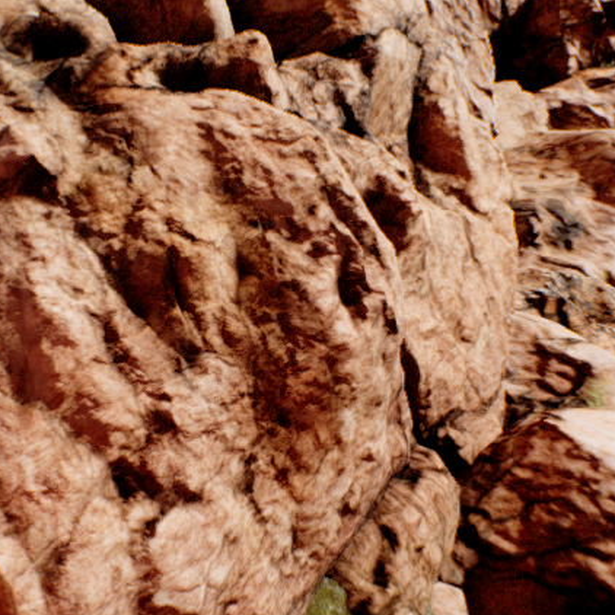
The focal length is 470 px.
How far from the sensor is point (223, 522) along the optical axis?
4.75 metres

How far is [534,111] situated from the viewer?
2168cm

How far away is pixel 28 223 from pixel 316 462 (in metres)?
4.38

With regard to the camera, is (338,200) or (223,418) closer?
(223,418)

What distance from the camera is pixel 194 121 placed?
20.1ft

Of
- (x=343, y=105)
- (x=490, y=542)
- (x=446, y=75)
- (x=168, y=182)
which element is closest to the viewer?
(x=168, y=182)

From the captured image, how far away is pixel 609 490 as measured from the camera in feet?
24.4

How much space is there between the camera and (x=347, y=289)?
5.49 m

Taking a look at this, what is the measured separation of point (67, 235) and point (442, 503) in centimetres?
680

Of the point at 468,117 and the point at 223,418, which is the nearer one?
the point at 223,418

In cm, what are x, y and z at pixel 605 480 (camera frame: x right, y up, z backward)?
(440, -262, -759)

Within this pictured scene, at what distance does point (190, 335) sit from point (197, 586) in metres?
2.58

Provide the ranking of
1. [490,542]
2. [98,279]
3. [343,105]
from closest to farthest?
[98,279] → [490,542] → [343,105]

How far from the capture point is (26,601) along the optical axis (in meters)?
3.91

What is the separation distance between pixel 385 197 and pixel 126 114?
4129 millimetres

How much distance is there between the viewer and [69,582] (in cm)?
401

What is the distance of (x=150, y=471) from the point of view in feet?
15.1

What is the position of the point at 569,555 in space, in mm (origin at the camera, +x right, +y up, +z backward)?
(3587, -3491, -6937)

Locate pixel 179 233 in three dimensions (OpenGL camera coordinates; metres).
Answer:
(-1.47, 0.83, -5.17)

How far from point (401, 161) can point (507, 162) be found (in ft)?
36.4

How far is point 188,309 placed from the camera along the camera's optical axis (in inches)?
201

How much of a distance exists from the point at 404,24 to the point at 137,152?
6358 mm
